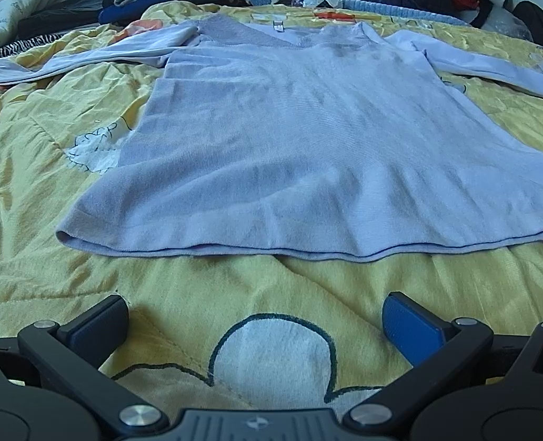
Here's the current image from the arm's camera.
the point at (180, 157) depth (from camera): 215 mm
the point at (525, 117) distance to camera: 325 mm
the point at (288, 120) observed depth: 276 mm
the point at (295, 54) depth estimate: 425 mm
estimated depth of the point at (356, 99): 313 mm
